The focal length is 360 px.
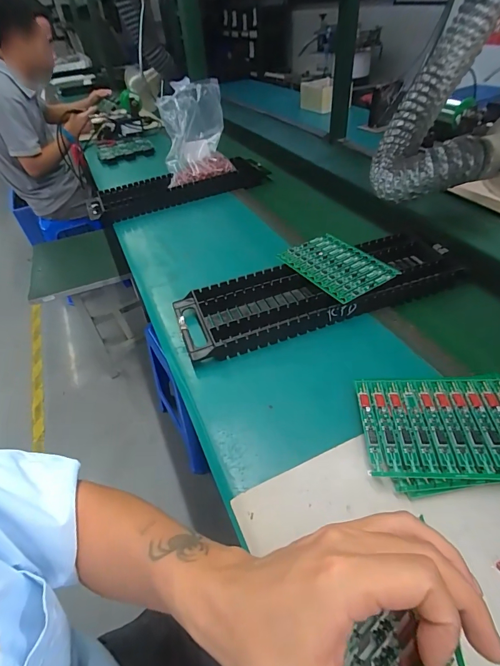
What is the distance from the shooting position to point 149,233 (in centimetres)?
81.2

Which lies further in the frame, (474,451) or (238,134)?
(238,134)

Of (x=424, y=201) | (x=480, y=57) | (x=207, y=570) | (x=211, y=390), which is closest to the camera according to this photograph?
(x=207, y=570)

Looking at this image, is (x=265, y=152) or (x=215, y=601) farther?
(x=265, y=152)

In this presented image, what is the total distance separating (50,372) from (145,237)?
108.8 cm

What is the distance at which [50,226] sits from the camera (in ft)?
5.42

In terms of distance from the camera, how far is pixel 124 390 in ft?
4.91

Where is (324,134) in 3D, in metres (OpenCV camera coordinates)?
(0.254, -0.678, 1.223)

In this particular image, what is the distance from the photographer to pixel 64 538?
288mm

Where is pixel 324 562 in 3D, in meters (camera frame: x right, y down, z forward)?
(0.037, 0.115, 0.179)

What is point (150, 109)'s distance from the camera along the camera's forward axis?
4.948 feet

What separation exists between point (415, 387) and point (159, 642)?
0.46 meters

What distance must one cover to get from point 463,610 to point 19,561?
0.29 metres

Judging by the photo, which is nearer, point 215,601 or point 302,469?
point 215,601

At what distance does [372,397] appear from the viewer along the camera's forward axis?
41.2 centimetres

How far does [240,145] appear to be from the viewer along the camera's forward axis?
1240 mm

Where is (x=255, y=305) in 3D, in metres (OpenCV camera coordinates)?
(0.009, -0.045, 0.583)

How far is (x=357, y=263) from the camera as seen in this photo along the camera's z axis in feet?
1.87

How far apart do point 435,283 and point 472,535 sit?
35.9 cm

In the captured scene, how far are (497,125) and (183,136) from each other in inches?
26.47

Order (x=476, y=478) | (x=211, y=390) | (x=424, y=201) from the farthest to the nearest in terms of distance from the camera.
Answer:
(x=424, y=201) > (x=211, y=390) > (x=476, y=478)

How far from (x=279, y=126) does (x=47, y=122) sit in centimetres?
107.6

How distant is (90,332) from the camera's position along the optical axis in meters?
1.53
